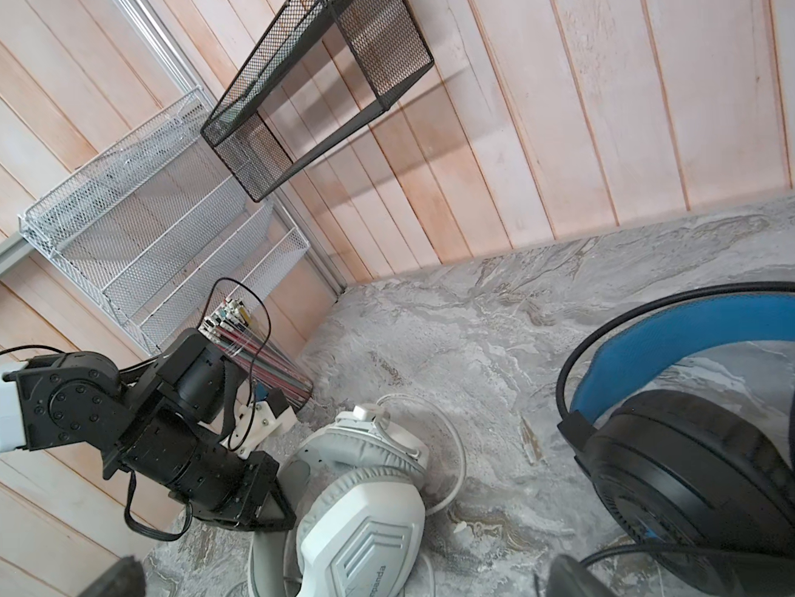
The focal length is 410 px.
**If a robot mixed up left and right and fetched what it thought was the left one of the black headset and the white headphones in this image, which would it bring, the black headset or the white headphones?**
The black headset.

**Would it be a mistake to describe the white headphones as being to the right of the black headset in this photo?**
Yes.

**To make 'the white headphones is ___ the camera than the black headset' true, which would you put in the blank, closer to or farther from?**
Farther from.

